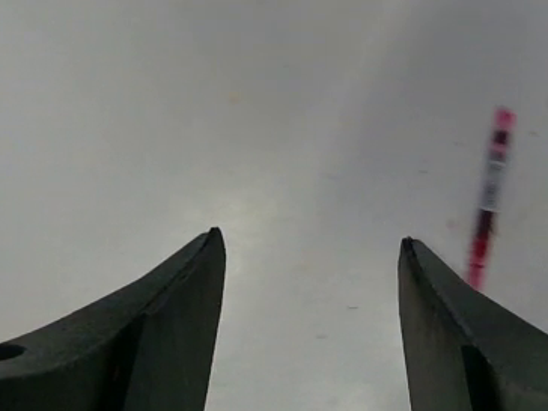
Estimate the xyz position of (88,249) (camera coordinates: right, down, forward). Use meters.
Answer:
(-0.110, 0.026, 0.366)

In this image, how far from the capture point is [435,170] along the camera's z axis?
0.342 m

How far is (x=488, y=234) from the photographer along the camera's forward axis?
1.125ft

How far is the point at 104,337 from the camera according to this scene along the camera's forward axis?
87 millimetres

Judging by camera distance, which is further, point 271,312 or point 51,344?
point 271,312

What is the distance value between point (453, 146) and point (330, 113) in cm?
7.6

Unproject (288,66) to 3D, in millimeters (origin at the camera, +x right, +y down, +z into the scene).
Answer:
(9, -81, 343)

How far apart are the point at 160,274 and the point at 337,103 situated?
0.245 meters

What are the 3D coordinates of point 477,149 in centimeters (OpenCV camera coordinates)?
(12.1, -3.3, 33.8)

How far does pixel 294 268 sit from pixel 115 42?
0.556ft

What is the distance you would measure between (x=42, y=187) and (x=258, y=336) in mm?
156

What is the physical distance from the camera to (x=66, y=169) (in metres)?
0.362

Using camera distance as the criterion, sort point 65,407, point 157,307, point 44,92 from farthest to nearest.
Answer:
point 44,92 → point 157,307 → point 65,407

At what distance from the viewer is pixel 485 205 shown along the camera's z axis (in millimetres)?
341

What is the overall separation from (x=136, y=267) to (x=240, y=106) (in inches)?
4.52

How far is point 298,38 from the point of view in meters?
0.340

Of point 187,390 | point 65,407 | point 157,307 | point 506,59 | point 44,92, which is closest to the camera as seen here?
point 65,407

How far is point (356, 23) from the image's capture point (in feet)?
1.104

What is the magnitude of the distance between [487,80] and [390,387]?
19.4cm

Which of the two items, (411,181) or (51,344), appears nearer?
(51,344)

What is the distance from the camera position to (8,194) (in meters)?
0.367

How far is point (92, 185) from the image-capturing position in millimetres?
361
